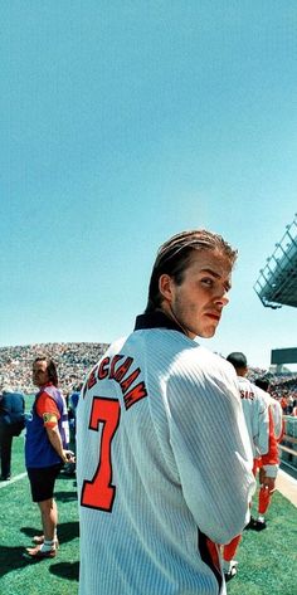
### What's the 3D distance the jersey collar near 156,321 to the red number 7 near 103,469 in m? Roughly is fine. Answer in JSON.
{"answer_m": 0.4}

